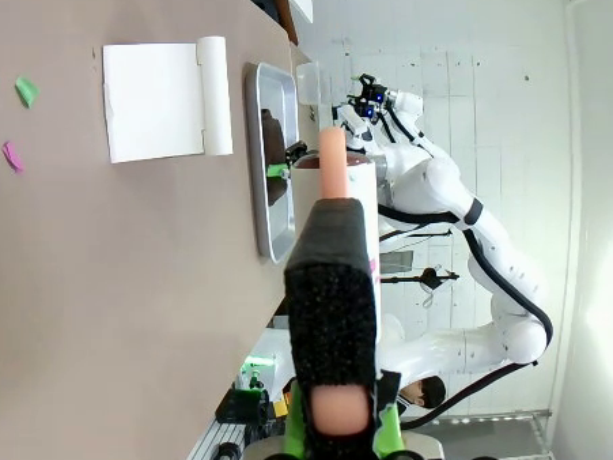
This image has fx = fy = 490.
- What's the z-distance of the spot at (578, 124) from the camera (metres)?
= 3.448
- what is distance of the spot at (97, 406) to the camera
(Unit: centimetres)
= 35.4
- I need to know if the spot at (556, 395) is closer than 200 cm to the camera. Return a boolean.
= False
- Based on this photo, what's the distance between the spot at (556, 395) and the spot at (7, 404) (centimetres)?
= 463.0
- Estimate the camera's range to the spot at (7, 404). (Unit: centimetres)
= 25.5
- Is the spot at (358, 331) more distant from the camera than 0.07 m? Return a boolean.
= True
